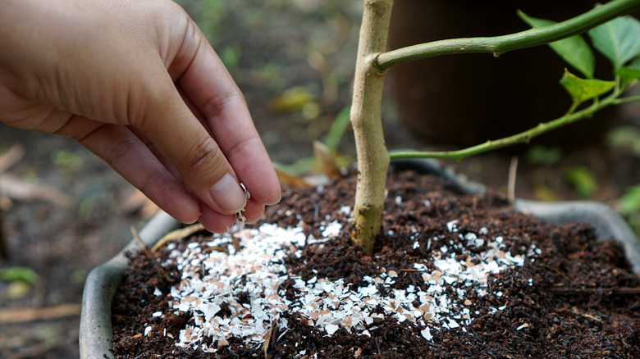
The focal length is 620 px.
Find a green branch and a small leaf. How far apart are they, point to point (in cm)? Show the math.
Green branch: pixel (515, 137), depth ≈ 26.8 cm
Small leaf: pixel (568, 47), depth ≈ 27.8 cm
Difference across the image ≈ 4.8 cm
Depth difference = 27.8 - 26.8 = 1.0 cm
Straight-line distance = sqrt(difference across the image^2 + depth difference^2) = sqrt(4.8^2 + 1.0^2) = 4.9 cm
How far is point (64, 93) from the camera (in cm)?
21.7
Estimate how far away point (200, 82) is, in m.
0.27
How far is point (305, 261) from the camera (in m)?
0.28
